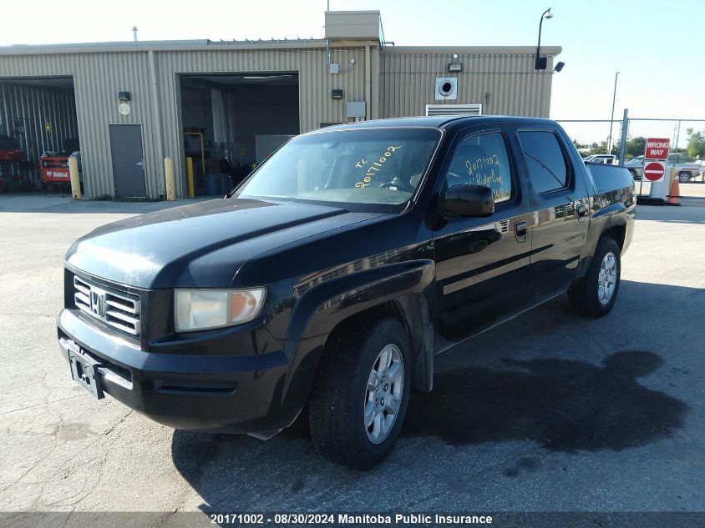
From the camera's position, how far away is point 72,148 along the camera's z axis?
22334 mm

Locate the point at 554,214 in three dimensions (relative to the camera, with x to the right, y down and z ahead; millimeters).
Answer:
(1583, -387, 4193)

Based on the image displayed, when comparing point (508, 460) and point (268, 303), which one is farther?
point (508, 460)

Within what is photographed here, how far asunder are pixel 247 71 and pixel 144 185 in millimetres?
5052

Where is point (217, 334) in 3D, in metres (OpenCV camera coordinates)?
(-0.57, 0.30, 2.26)

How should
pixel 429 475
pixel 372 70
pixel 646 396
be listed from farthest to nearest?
pixel 372 70
pixel 646 396
pixel 429 475

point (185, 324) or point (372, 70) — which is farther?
point (372, 70)

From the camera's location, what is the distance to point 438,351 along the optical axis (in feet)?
11.0

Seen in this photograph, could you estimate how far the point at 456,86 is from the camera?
54.2 ft

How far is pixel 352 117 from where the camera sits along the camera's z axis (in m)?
16.3

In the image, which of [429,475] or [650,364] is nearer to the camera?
[429,475]

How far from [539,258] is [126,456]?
3113mm

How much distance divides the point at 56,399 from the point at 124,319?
1664 millimetres

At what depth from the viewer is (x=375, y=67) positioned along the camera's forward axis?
15977 mm

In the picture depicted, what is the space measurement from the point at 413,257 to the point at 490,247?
83cm

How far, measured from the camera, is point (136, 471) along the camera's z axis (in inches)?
112

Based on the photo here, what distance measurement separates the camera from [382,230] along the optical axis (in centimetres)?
280

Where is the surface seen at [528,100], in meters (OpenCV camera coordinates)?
(5.42, -5.05, 16.46)

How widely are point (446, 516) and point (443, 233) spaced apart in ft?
4.96

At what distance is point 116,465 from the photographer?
2903 mm

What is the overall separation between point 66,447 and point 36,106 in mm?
24273

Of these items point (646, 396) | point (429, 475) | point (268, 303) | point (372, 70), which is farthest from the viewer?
point (372, 70)

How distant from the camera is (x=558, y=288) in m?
4.54
